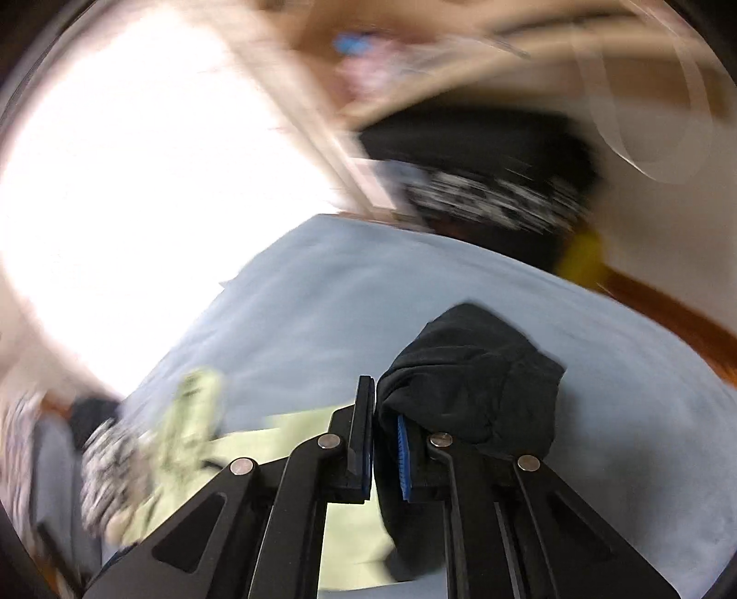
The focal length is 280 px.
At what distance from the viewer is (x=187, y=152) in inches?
36.83

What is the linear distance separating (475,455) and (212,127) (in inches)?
54.93

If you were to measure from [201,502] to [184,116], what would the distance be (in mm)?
1434

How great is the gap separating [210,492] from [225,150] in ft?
4.445

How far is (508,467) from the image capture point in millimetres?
66

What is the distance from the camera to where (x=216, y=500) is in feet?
0.175

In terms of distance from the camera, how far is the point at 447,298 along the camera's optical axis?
0.394m

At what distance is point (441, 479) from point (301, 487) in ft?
0.128

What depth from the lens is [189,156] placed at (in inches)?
37.36

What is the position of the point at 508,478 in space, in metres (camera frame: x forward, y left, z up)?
(0.062, -0.037, -0.046)

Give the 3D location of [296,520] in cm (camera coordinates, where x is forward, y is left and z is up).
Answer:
(5.0, 1.7, -4.8)

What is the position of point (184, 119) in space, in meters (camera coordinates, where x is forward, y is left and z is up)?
(0.837, 0.832, 0.849)

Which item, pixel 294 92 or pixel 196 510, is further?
pixel 294 92

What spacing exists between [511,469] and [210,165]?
1.412 m

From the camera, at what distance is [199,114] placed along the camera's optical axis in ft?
2.777

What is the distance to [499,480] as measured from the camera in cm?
6.3

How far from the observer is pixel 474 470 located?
66 mm

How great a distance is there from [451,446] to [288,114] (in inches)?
52.21

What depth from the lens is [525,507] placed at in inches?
1.98
